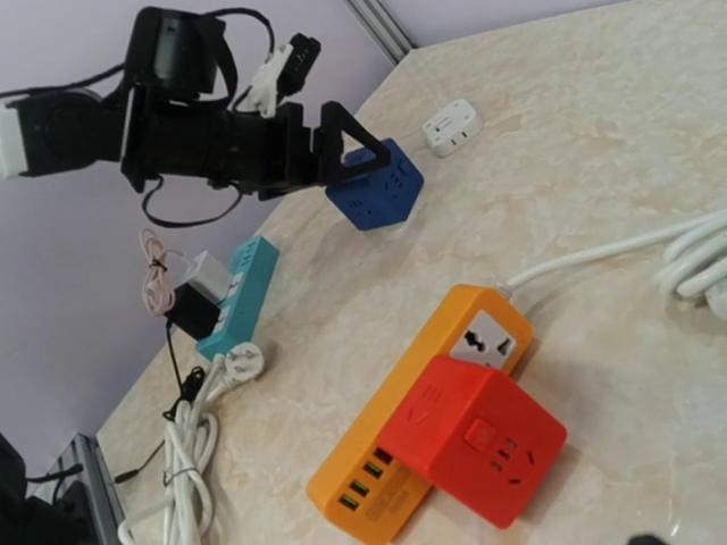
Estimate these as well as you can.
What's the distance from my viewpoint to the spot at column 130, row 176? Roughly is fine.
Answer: That's 41 cm.
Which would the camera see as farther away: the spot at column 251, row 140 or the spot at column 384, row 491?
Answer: The spot at column 251, row 140, I'd say.
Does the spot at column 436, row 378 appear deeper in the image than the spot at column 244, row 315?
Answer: No.
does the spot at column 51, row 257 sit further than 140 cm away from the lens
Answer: No.
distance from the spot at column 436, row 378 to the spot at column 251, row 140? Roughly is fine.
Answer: Roughly 26 cm in a straight line.
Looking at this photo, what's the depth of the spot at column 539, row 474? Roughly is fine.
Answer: Somewhere near 26 cm.
